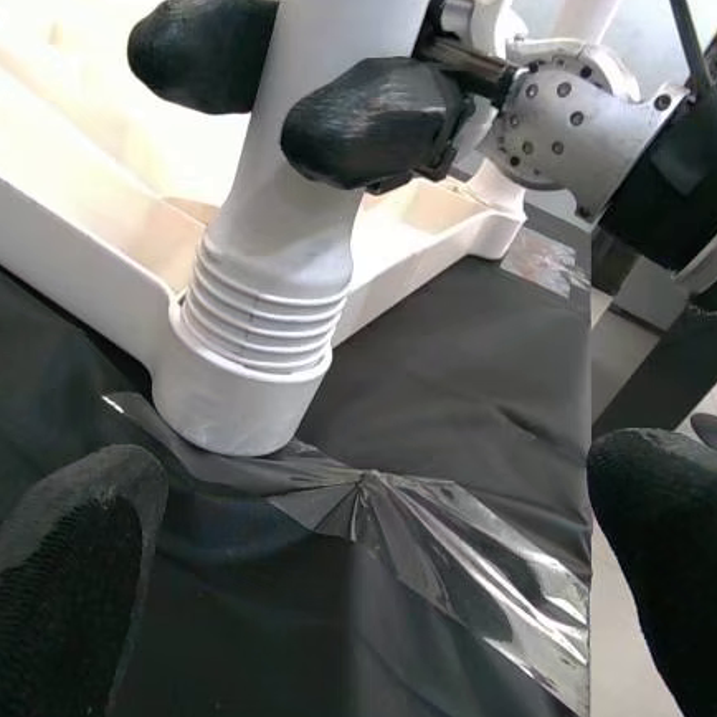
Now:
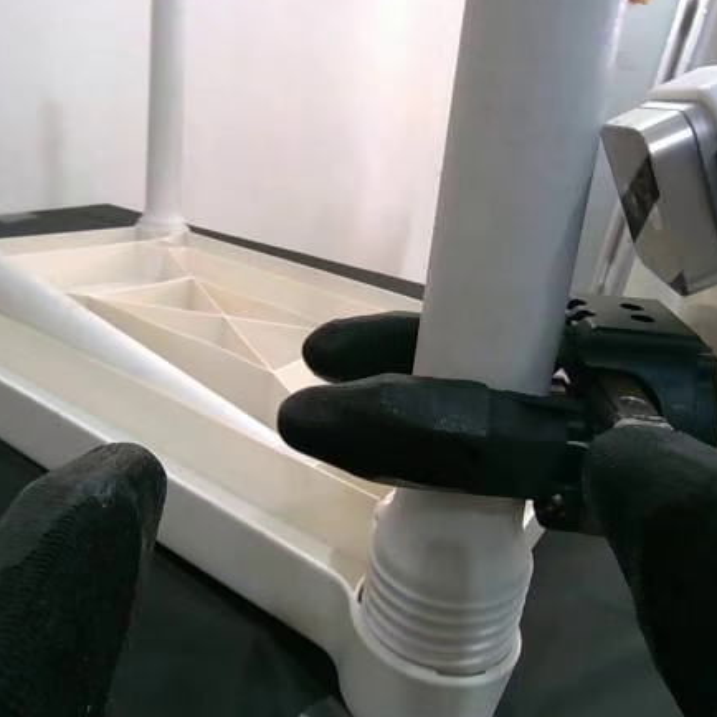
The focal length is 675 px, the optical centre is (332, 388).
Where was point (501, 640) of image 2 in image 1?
[314, 347]
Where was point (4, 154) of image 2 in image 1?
out of view
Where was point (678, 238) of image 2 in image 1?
out of view
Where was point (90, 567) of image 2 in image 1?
on the gripper
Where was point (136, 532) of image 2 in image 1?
on the gripper
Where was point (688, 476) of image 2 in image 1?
on the gripper
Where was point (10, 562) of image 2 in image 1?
on the gripper
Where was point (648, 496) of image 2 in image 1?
on the gripper
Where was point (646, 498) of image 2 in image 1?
on the gripper
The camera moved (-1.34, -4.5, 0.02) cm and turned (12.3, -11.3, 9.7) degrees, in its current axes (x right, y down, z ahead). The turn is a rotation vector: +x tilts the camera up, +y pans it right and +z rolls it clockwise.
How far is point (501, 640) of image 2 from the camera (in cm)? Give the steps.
In image 1: (314, 347)
Lens distortion: small
Without the rotation = (314, 347) rotated by (-12.3, 11.3, -9.7) degrees = (454, 485)
Shift in y = 485 − 640 = -155 px
Pixels from centre = 485 − 388 = 97 px
Depth = (focal length × move down − pixels from centre × move ahead) / shift = (675 × (-4.5) − 97 × 0.02) / (-155) = (-3037.5 − 1.94) / (-155) = -3039.44 / (-155) = 19.6 cm
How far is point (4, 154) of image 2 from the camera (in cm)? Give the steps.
In image 1: out of view, so can't triangulate
Depth ≈ 73.5 cm
